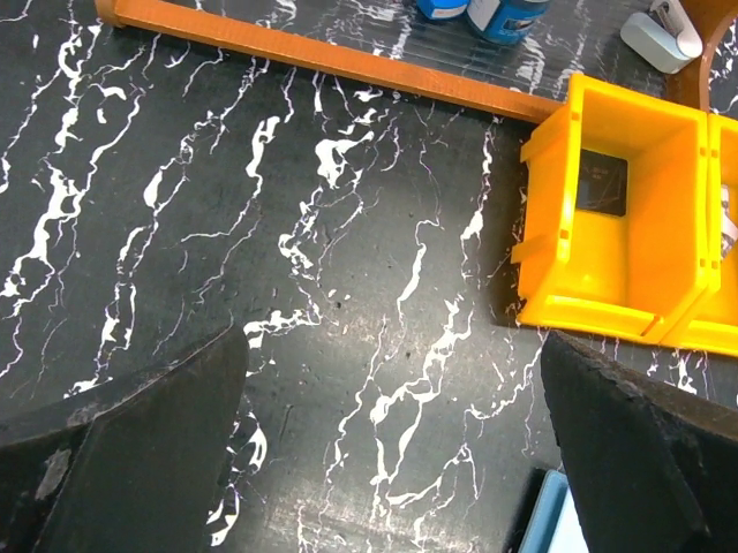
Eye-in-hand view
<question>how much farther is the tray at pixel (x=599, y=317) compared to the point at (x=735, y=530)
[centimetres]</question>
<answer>30.3 cm</answer>
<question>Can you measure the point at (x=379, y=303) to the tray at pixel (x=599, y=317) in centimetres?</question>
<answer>16.5 cm</answer>
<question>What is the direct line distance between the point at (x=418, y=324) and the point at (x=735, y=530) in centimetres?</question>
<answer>31.9 cm</answer>
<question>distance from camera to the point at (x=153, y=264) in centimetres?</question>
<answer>35.4 cm</answer>
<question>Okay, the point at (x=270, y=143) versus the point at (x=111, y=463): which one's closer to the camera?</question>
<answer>the point at (x=111, y=463)</answer>
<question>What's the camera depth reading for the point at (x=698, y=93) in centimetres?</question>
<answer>42.1 cm</answer>
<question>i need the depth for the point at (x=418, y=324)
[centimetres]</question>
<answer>38.0 cm</answer>
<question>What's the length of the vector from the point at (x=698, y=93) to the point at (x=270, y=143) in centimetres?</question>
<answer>37.2 cm</answer>
